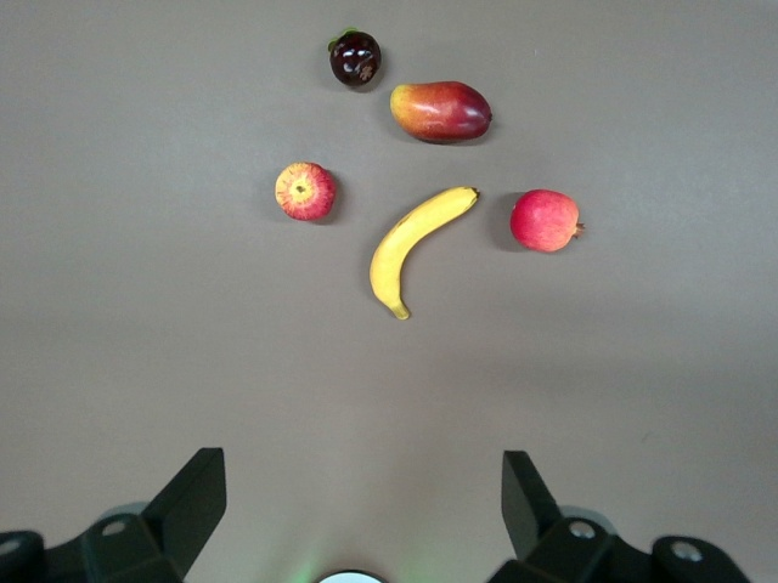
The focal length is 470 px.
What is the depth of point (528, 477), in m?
0.131
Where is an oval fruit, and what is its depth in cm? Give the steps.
Pixel: (441, 109)
Endpoints: (392, 111), (490, 111)
Size in pixels = 490 − 392 = 98 px
True size ≈ 11.6 cm
Distance = focal length × true size / size in pixels = 470 × 11.6 / 98 = 55.6 cm
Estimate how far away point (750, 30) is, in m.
0.562
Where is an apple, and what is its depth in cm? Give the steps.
Pixel: (306, 187)
Endpoints: (276, 191), (336, 191)
Size in pixels = 336 − 276 = 60 px
True size ≈ 7.0 cm
Distance = focal length × true size / size in pixels = 470 × 7.0 / 60 = 54.8 cm
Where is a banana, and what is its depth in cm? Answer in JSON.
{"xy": [455, 201], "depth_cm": 57.8}
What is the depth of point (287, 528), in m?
0.708
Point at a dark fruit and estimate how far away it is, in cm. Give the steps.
Pixel: (355, 51)
Endpoints: (335, 76), (374, 37)
Size in pixels = √((374 − 335)² + (76 − 37)²) = 55 px
True size ≈ 6.3 cm
Distance = focal length × true size / size in pixels = 470 × 6.3 / 55 = 53.8 cm
